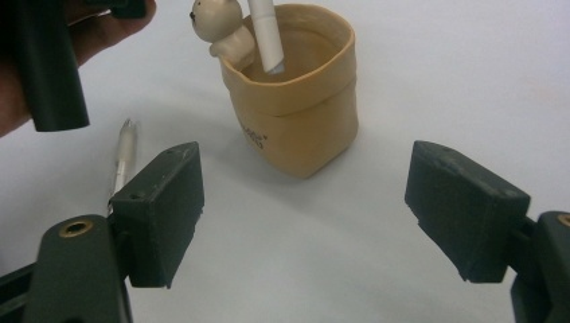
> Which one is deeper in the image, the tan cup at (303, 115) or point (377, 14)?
point (377, 14)
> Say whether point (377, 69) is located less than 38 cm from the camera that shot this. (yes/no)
Yes.
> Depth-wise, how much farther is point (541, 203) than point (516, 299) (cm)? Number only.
8.5
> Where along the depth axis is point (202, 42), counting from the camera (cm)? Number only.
32.8
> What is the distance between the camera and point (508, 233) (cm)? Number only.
7.0
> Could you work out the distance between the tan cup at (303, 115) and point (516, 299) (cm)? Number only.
10.6
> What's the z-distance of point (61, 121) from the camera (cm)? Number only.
15.4
